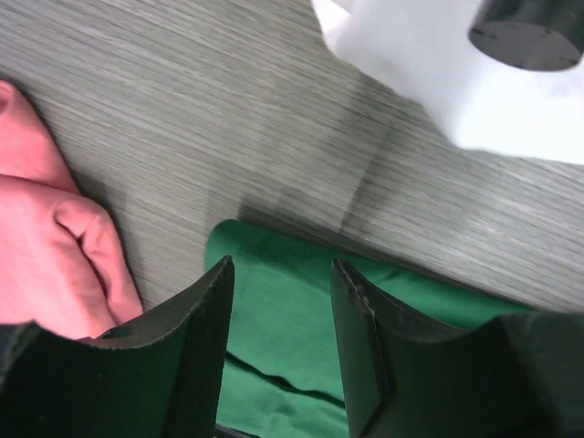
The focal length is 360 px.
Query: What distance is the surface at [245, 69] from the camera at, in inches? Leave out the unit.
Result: 5.0
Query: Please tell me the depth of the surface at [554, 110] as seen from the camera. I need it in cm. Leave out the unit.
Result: 9.2
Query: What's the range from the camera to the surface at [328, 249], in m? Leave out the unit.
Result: 0.167
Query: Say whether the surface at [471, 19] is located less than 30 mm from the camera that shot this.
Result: Nope
